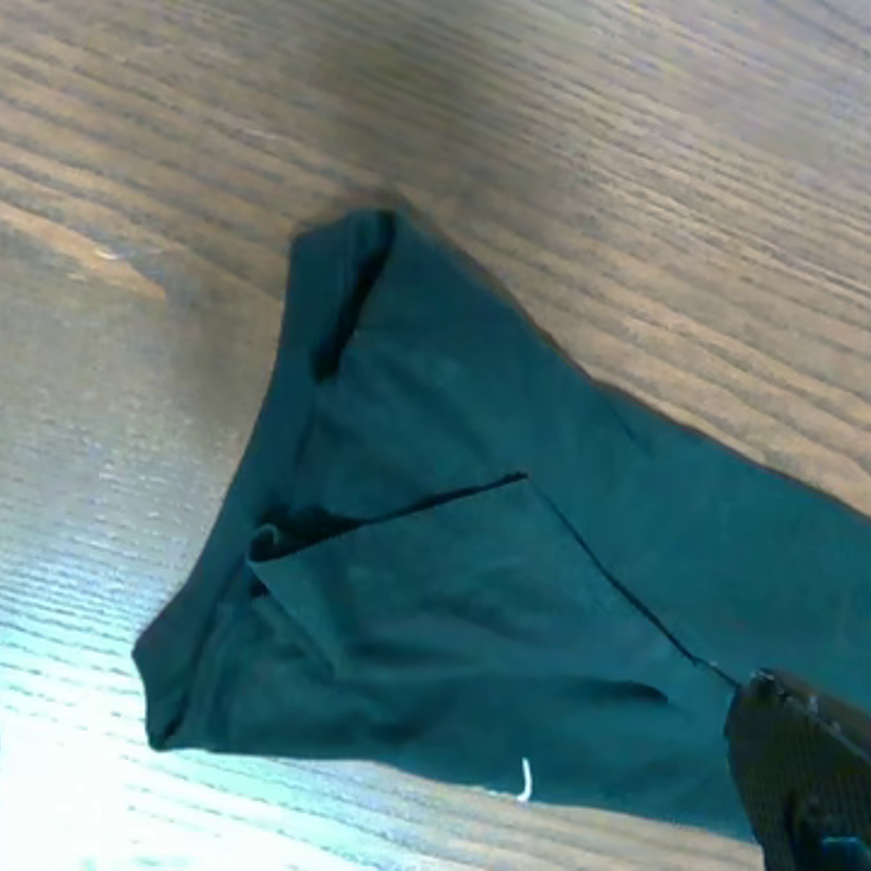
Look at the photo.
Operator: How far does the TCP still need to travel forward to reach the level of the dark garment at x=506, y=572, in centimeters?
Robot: Approx. 17.0 centimeters.
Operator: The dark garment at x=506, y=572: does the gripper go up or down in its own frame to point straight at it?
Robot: Down.
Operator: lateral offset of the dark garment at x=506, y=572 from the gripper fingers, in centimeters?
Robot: Right by 5.3 centimeters.
